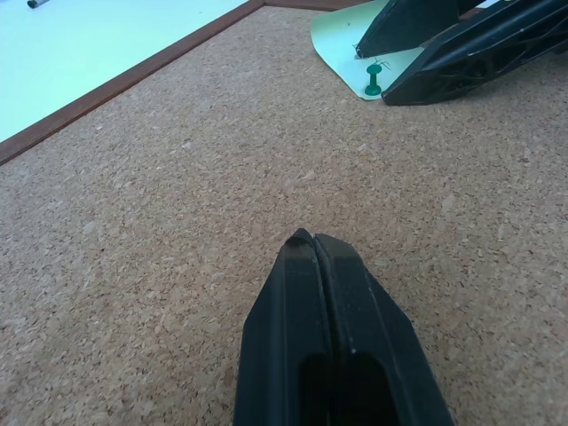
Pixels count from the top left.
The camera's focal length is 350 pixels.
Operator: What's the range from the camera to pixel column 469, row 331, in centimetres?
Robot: 8.6 centimetres
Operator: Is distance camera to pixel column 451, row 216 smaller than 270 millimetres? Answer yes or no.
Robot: Yes
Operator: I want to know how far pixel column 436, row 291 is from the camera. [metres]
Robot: 0.094 metres
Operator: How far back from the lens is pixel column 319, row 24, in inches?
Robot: 7.8 inches
